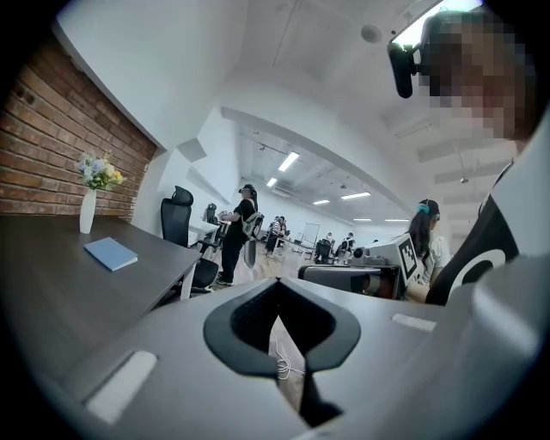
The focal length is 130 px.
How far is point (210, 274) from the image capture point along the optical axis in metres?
1.122

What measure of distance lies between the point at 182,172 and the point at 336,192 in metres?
4.662

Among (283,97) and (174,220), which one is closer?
(174,220)

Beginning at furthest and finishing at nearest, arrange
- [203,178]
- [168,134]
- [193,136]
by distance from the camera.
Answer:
1. [203,178]
2. [193,136]
3. [168,134]

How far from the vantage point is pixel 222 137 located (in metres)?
2.060

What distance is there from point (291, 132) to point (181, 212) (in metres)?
1.490

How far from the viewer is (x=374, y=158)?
1.621 meters

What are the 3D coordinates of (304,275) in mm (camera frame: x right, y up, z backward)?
(32, -68, -144)

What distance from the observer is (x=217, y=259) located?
9.136 feet

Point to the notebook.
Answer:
(111, 254)

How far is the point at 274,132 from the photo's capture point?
139.2cm

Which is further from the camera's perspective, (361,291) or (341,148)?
(341,148)

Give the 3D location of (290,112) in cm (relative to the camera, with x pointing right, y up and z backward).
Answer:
(15.4, 126.6, -129.5)

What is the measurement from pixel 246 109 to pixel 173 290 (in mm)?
2081

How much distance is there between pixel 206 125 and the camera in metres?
1.029

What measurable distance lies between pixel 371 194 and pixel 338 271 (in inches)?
181.10

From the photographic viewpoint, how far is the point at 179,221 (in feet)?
3.702

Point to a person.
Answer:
(236, 231)

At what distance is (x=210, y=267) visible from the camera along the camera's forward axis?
1268 mm
